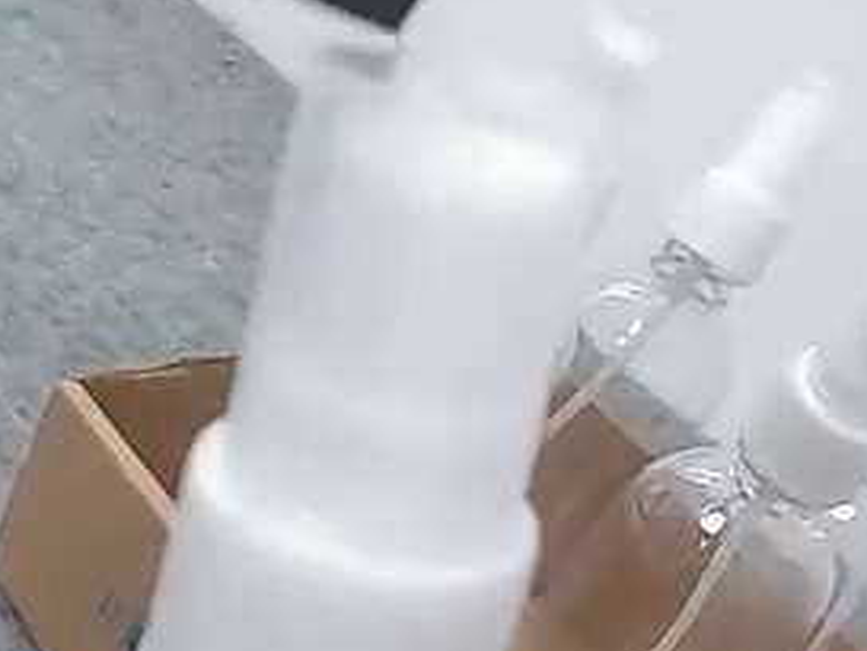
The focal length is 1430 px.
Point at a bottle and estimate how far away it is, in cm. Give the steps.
Position in the image: (699, 588)
Edges: (636, 478), (835, 578)
Size in pixels = √((835 - 636)² + (578 - 478)²) = 223 px
Actual size ≈ 3.9 cm
Depth = focal length · actual size / size in pixels = 1430 · 3.9 / 223 = 25.0 cm
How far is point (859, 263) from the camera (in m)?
0.470
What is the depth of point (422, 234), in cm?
8.5
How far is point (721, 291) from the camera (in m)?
0.310
